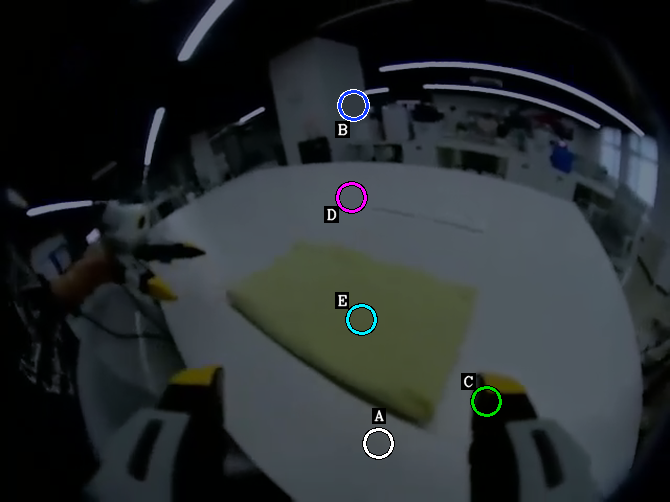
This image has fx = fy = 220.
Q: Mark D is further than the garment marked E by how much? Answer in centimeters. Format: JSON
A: {"result_cm": 40.8}
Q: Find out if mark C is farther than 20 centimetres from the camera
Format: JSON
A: {"result": false}
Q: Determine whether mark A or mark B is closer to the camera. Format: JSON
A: {"result": "mark A"}
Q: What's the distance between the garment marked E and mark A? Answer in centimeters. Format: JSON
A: {"result_cm": 16.7}
